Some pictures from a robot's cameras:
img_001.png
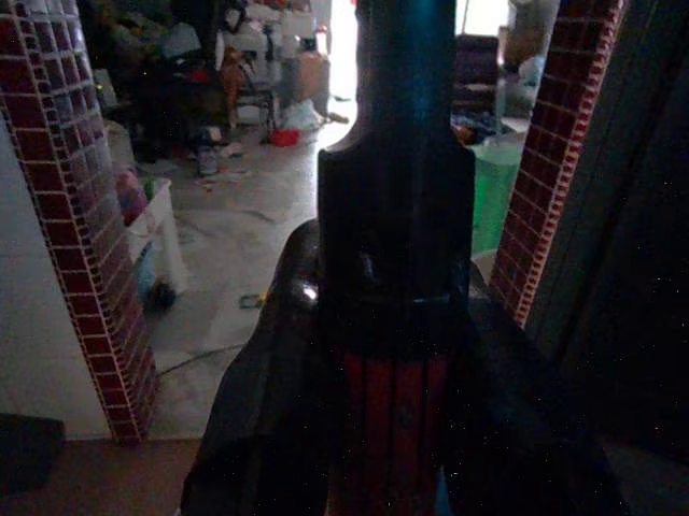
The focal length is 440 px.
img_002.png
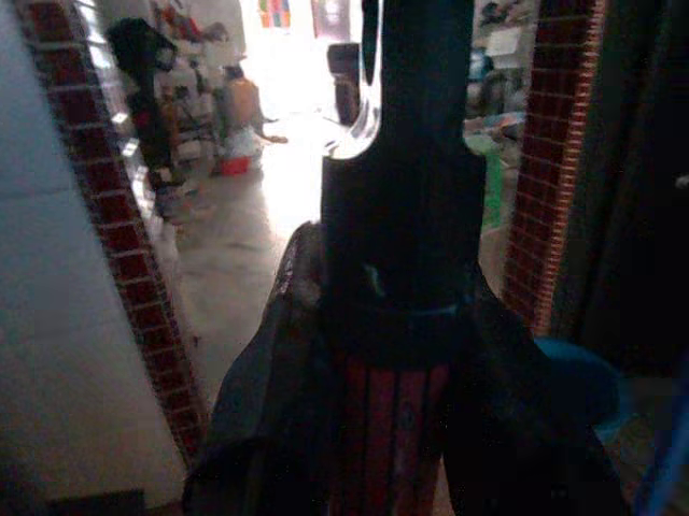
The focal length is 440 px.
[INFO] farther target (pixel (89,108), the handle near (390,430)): Pixel (89,108)
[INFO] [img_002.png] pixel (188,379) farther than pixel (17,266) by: 16.5 cm
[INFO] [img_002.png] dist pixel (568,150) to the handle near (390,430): 99.2 cm
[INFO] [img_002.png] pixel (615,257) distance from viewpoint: 102.0 cm
